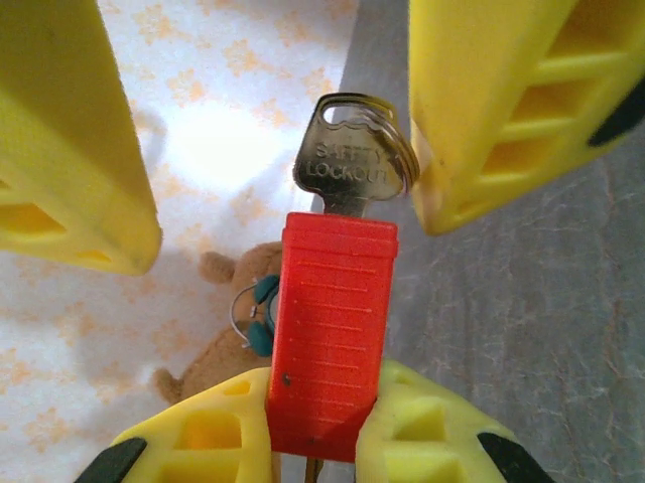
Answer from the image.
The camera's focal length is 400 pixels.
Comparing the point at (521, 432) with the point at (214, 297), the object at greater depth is the point at (214, 297).
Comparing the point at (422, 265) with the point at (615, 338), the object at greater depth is the point at (422, 265).
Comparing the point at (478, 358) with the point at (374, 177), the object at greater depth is the point at (478, 358).
